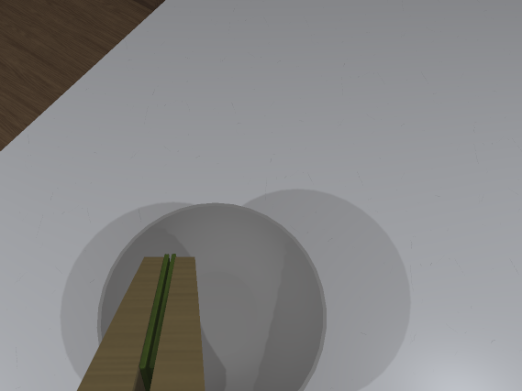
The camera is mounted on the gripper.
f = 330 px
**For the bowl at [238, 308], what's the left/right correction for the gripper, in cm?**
2.3 centimetres right

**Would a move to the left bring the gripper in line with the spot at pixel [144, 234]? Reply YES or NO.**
YES

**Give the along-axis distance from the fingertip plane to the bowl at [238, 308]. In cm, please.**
Roughly 13.9 centimetres

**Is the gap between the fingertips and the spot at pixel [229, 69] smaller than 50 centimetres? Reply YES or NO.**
YES

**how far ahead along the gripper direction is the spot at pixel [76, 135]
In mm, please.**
Roughly 315 millimetres

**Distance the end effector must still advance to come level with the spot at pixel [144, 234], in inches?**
Roughly 6.6 inches

